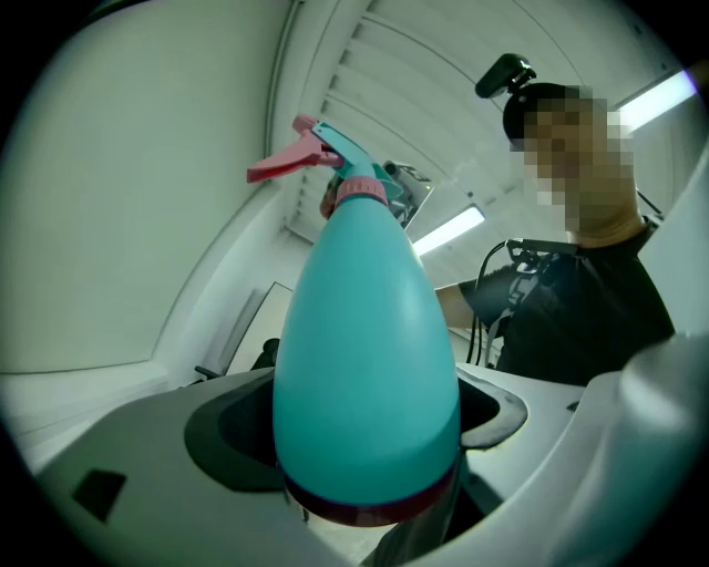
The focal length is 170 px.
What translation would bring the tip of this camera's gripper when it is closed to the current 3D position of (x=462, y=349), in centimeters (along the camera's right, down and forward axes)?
(275.3, 172.5, 380.4)

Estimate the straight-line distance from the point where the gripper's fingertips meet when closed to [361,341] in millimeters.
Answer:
53

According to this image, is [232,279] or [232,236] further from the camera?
[232,279]

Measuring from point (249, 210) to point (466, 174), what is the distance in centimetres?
226.2

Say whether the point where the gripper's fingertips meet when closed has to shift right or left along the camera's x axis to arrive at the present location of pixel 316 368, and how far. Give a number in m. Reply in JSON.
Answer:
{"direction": "left", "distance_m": 0.026}

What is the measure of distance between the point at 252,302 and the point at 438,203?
280.2cm

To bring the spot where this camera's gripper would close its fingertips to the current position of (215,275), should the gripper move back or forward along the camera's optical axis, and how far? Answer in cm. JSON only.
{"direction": "forward", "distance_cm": 123.7}

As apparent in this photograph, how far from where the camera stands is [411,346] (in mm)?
66

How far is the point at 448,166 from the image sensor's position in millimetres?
1274

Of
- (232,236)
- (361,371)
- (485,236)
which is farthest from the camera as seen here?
(485,236)

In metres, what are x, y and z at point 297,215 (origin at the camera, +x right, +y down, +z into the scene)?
(-1.067, -1.174, 2.686)

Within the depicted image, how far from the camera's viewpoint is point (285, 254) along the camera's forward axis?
2660 millimetres

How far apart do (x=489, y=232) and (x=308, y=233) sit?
269.2cm

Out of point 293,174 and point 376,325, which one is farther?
point 293,174

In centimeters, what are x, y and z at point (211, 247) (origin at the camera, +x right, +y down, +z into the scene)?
(-147.2, -35.5, 133.0)

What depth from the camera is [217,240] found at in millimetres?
1372

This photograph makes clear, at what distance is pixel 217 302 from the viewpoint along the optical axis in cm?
159.4

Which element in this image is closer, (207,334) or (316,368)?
(316,368)

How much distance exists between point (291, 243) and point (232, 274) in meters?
1.264

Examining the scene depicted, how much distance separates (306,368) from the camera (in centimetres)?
6.7

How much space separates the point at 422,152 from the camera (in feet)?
4.115

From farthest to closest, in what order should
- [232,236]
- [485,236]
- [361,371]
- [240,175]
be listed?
[485,236], [232,236], [240,175], [361,371]

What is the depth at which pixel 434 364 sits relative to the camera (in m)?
0.067

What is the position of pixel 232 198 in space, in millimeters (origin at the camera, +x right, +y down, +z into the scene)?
(-1223, -814, 1287)

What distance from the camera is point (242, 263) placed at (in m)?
1.826

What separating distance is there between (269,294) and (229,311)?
0.693 meters

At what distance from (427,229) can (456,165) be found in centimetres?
91.0
